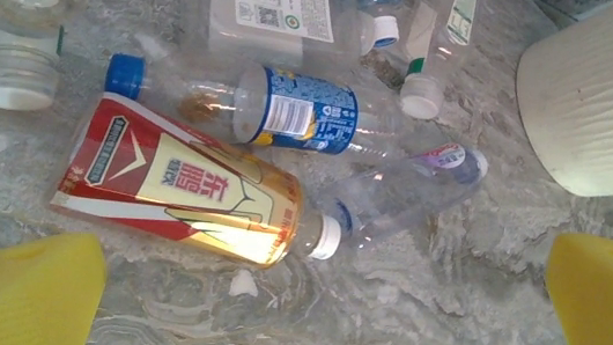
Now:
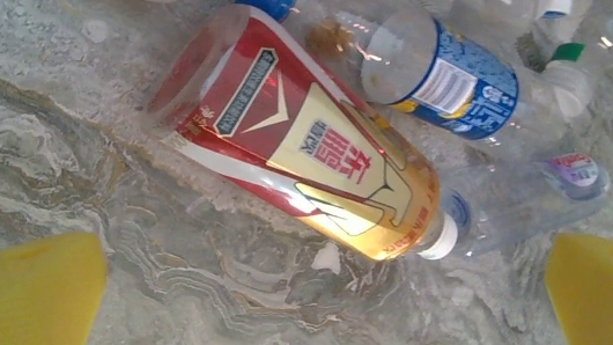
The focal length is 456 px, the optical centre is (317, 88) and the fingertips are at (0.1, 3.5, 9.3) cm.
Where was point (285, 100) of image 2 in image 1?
[140, 149]
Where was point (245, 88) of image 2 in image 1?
[105, 147]
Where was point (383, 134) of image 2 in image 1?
[238, 161]
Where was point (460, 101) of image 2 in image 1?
[306, 123]
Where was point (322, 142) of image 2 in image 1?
[180, 175]
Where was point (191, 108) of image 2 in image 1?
[65, 170]
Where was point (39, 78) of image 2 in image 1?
out of view
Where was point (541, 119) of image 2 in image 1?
[387, 121]
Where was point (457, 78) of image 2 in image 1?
[295, 105]
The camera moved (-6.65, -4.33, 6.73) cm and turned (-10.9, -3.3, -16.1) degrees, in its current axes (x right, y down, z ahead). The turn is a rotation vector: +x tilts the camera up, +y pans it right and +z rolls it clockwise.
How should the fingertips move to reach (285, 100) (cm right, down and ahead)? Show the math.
Match in image 1: (140, 149)
Lens distortion: small
Corrected for the turn = (140, 149) rotated by (10.9, 3.3, 16.1) degrees = (171, 16)
Parallax in x = 171 - 285 = -114 px
Pixels from centre = 171 - 317 = -146 px
Depth = (focal length * move right - pixels from centre * move ahead) / parallax = (456 * (-6.65) - (-146) * 6.73) / (-114) = (-3032.4 - (-982.58)) / (-114) = -2049.82 / (-114) = 18.0 cm
Right of the camera = (x - centre x) * depth / focal length = (285 - 317) * 18.0 / 456 = -1.3 cm
Down from the camera = (y - centre y) * depth / focal length = (100 - 88) * 18.0 / 456 = 0.5 cm
Offset = (right, down, depth) - fingertips = (-1.3, 0.5, 18.0) - (0.1, 3.5, 9.3) = (-1.4, -3.0, 8.7) cm
If I closed now, would that point be between the fingertips? no
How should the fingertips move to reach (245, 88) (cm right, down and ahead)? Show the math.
Match in image 1: (105, 147)
Lens distortion: small
Corrected for the turn = (105, 147) rotated by (10.9, 3.3, 16.1) degrees = (139, 4)
Parallax in x = 139 - 245 = -106 px
Pixels from centre = 139 - 317 = -178 px
Depth = (focal length * move right - pixels from centre * move ahead) / parallax = (456 * (-6.65) - (-178) * 6.73) / (-106) = (-3032.4 - (-1197.94)) / (-106) = -1834.46 / (-106) = 17.3 cm
Right of the camera = (x - centre x) * depth / focal length = (245 - 317) * 17.3 / 456 = -2.7 cm
Down from the camera = (y - centre y) * depth / focal length = (88 - 88) * 17.3 / 456 = 0.0 cm
Offset = (right, down, depth) - fingertips = (-2.7, 0.0, 17.3) - (0.1, 3.5, 9.3) = (-2.8, -3.5, 8.0) cm
If I closed now, would that point be between the fingertips? no
